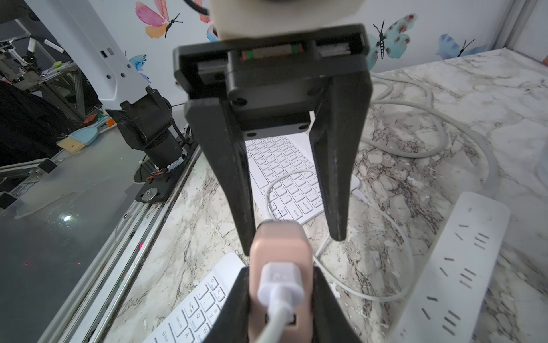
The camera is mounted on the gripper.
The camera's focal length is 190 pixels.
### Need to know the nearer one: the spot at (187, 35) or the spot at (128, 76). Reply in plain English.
From the camera's viewpoint, the closer of the spot at (187, 35) and the spot at (128, 76) is the spot at (128, 76).

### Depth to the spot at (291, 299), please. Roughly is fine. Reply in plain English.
The camera is separated from the spot at (291, 299) by 65 mm.

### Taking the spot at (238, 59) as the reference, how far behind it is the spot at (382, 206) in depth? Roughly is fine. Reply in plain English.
Behind the spot at (238, 59), at a greater camera distance, sits the spot at (382, 206), by 172 mm.

